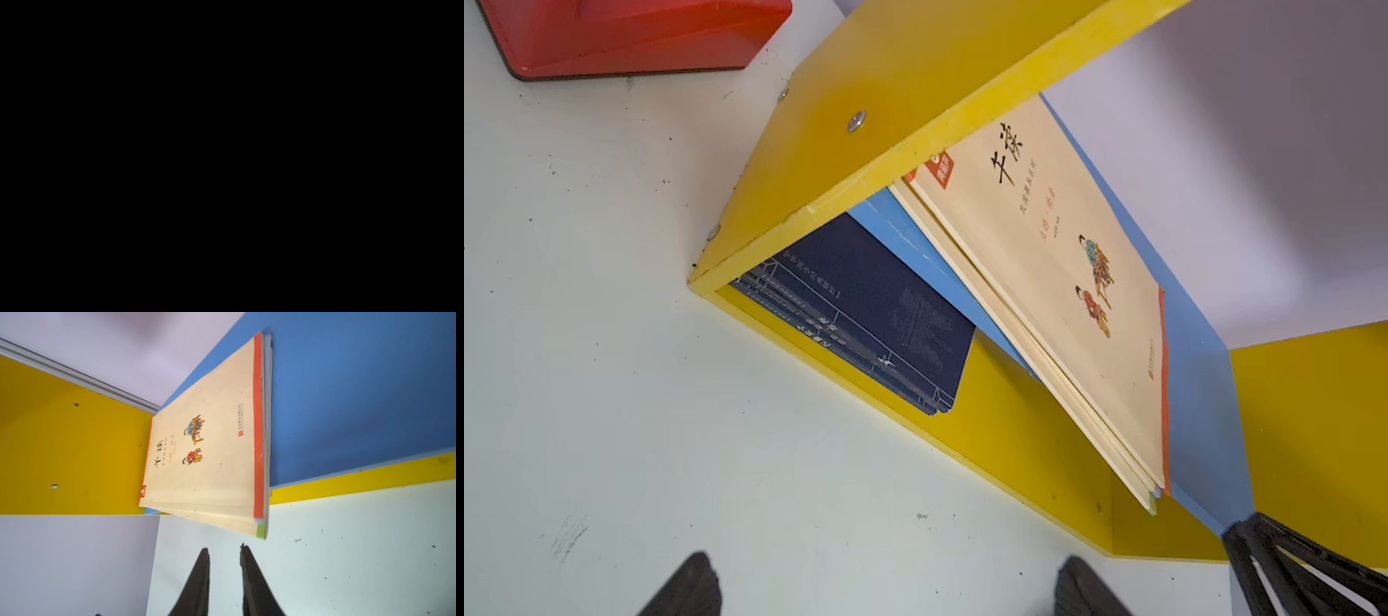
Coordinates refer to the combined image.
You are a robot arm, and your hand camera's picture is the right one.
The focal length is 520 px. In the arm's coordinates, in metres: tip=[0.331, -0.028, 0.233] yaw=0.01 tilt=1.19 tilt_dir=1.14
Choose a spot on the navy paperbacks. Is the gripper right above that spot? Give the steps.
Navy paperbacks: pixel (875, 310)
Spot straight below the gripper: (524, 591)
Gap right in the picture ≈ 0.149 m
Gap up in the picture ≈ 0.159 m
Picture right, in the arm's axes = (cos(yaw), sin(yaw)) = (cos(0.01), sin(0.01)) = (1.000, 0.010)
Picture up, in the arm's axes = (-sin(yaw), cos(yaw)) = (-0.010, 1.000)
Move = gap right × picture right + gap up × picture up = 0.149 × (1.000, 0.010) + 0.159 × (-0.010, 1.000) = (0.147, 0.160) m
New position = tip + move = (0.331, -0.028) + (0.147, 0.160) = (0.478, 0.132) m
Length of the move = √(0.147² + 0.160²) = 0.217 m
Lined up (within 0.02 m)? 0.217 ≥ 0.02, so no
